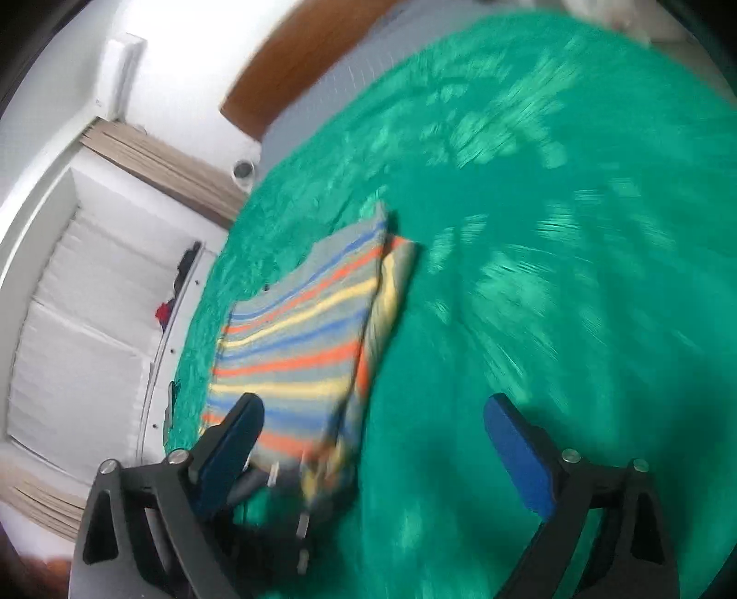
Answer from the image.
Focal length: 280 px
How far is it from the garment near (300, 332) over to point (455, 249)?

about 178mm

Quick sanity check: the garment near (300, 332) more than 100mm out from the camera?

yep

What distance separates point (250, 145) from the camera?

about 1832mm

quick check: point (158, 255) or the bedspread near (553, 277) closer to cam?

the bedspread near (553, 277)

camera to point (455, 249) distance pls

about 195mm

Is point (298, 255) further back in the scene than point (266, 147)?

nope

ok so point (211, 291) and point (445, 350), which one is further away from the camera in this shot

point (211, 291)

